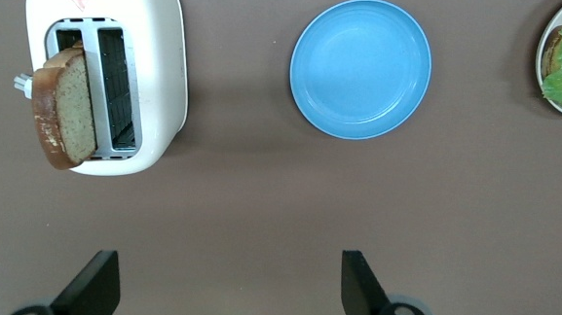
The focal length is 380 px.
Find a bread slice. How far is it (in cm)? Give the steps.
Position in the image: (60, 89)
Opposite edges: (55, 56), (70, 167)
Size in pixels = √((70 - 55)² + (167 - 56)²) = 112 px
Physical size ≈ 10.5 cm
Distance = focal length × physical size / size in pixels = 380 × 10.5 / 112 = 35.6 cm
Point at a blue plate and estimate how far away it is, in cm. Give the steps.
Position in the image: (361, 60)
Opposite edges: (290, 69), (430, 69)
Size in pixels = 430 - 290 = 140 px
Physical size ≈ 19.6 cm
Distance = focal length × physical size / size in pixels = 380 × 19.6 / 140 = 53.2 cm
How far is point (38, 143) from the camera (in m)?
0.574
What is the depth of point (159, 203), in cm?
60.4
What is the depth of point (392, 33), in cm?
52.9
